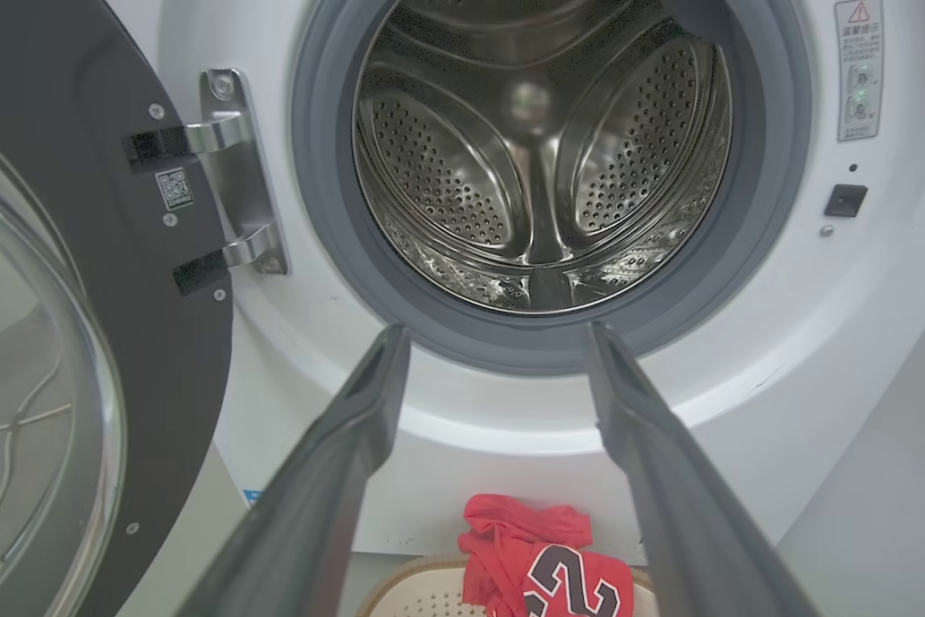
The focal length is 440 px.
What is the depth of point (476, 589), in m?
0.414
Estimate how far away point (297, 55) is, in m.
0.266
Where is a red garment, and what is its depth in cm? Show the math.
Location: (551, 589)
Edge pixels: (466, 569), (629, 569)
Span in the image = 629 - 466 = 163 px
Physical span ≈ 15.3 cm
Depth = focal length × physical span / span in the image = 440 × 15.3 / 163 = 41.3 cm
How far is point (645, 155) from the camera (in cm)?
67.5
